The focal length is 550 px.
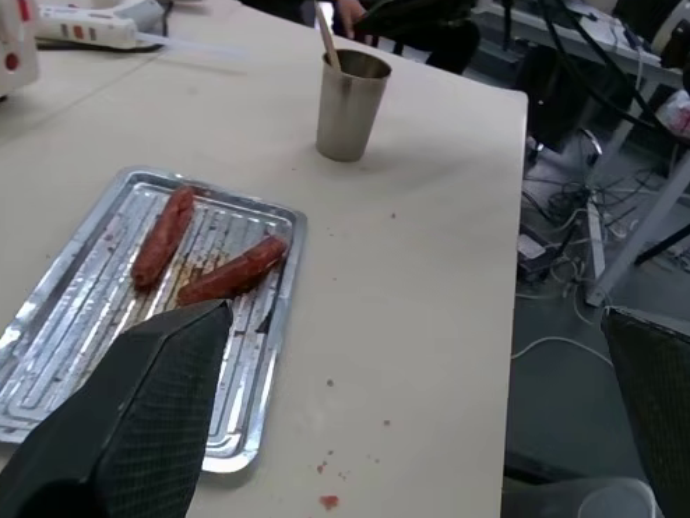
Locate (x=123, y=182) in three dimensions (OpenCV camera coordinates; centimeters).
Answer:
(-15.9, -5.5, 40.9)

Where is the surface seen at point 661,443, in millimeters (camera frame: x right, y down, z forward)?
(47, 28, 77)

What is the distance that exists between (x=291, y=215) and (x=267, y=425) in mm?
177

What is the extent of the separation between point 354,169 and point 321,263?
0.450 ft

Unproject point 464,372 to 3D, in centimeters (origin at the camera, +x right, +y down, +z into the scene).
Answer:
(7.7, 7.4, 35.0)

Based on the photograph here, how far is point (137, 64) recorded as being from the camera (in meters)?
0.577

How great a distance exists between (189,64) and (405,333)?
403 mm

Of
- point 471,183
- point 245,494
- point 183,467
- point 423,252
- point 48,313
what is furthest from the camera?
point 471,183

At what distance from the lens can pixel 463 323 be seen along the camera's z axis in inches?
15.05

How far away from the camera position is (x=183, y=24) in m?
0.686

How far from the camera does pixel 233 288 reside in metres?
0.345

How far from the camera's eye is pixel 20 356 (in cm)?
29.0

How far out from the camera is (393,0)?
45.5 centimetres

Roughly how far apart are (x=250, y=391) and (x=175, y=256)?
0.381 feet

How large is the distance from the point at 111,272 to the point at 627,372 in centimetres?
32.1

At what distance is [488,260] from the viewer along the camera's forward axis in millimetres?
443

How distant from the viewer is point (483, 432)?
318 mm

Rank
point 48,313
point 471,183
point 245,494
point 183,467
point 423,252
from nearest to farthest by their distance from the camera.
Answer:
1. point 183,467
2. point 245,494
3. point 48,313
4. point 423,252
5. point 471,183

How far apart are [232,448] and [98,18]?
490mm

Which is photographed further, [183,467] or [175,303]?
[175,303]

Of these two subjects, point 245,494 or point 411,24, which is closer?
point 245,494

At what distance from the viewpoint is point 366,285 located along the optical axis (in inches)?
15.33

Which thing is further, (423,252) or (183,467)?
(423,252)
